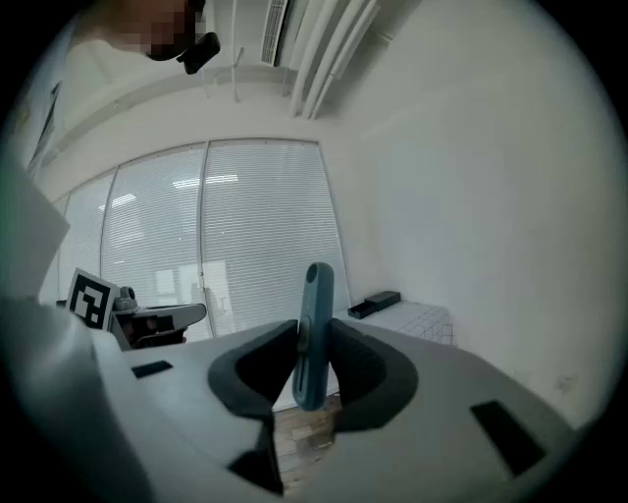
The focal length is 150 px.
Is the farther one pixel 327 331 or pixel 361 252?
pixel 361 252

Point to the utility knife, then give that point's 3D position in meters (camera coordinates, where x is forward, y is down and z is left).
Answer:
(316, 295), at (0.110, 0.035, -0.002)

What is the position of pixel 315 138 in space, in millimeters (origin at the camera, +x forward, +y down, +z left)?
(1273, -1107, -13)

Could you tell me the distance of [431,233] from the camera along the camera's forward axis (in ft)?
2.364

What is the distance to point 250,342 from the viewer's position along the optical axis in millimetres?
68

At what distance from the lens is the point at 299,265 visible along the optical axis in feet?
3.516

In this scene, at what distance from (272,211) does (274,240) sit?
0.218m

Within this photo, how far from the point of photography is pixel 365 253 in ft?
3.989

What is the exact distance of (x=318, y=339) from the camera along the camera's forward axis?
0.097 meters

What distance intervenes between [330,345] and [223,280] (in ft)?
3.310

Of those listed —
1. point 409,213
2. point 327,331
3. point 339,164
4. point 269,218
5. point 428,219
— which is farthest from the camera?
point 339,164

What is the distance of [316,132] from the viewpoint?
1292 millimetres

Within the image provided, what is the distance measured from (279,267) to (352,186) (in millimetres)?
974

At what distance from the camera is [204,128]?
965 millimetres

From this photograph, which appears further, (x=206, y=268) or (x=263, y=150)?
(x=263, y=150)

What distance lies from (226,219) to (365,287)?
1.189 metres

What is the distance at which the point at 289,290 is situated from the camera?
1.021 metres

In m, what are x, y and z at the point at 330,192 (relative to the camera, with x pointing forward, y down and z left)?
(1.232, -0.497, -0.139)
